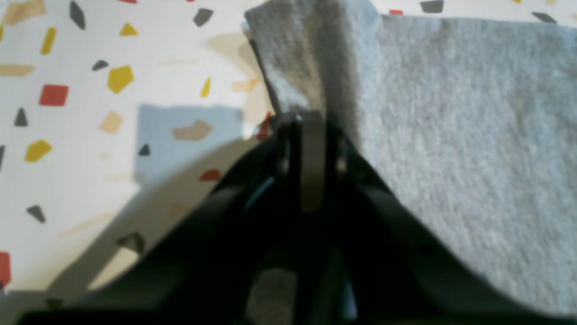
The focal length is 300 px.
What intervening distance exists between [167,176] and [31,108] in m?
0.059

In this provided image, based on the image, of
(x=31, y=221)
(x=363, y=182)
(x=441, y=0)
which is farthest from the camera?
(x=441, y=0)

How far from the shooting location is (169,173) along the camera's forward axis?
0.112m

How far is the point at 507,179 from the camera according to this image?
116mm

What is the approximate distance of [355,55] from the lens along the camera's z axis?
112mm

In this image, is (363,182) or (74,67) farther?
(74,67)

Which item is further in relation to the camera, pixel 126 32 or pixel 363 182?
pixel 126 32

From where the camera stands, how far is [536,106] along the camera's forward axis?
0.124 meters

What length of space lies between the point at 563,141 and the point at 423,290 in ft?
0.399

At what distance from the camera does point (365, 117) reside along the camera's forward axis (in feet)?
0.373

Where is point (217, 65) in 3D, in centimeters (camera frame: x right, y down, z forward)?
(-2.9, -4.0, 12.4)

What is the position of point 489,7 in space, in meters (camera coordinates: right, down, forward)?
(0.099, -0.076, 0.137)

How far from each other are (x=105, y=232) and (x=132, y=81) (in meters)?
0.058

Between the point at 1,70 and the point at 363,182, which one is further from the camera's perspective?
the point at 1,70

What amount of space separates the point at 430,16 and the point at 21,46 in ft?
0.576

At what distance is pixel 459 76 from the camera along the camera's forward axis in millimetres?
127

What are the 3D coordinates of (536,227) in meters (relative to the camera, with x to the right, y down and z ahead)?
(0.097, 0.025, 0.111)

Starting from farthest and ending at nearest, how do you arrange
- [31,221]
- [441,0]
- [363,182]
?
[441,0], [31,221], [363,182]

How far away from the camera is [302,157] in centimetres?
9.7

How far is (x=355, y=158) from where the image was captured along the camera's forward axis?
93 mm

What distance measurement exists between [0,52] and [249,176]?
120mm

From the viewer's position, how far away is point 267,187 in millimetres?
86

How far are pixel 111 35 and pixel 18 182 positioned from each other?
0.066 metres
